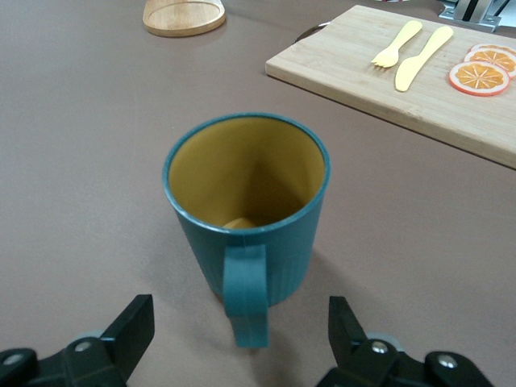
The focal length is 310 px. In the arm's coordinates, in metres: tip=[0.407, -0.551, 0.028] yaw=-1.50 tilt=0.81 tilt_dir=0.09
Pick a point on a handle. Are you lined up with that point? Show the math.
Handle: pixel (246, 293)
Going straight down, the gripper lands at: (240, 315)
Offset right in the picture ≈ 0.006 m
Offset up in the picture ≈ -0.007 m (measured in the arm's xy plane; from this camera angle, the point appears above the landing spot)
Picture right, in the arm's axes = (cos(yaw), sin(yaw)) = (cos(-1.50), sin(-1.50)) = (0.071, -0.997)
Picture up, in the arm's axes = (-sin(yaw), cos(yaw)) = (0.997, 0.071)
Move = offset right * picture right + offset up * picture up = 0.006 * (0.071, -0.997) + (-0.007) * (0.997, 0.071) = (-0.007, -0.006) m
Goal = tip + move = (0.407, -0.551) + (-0.007, -0.006) = (0.400, -0.557) m
Length of the move = sqrt((-0.007)^2 + (-0.006)^2) = 0.009 m
Lined up (within 0.02 m)? 0.009 < 0.02, so yes
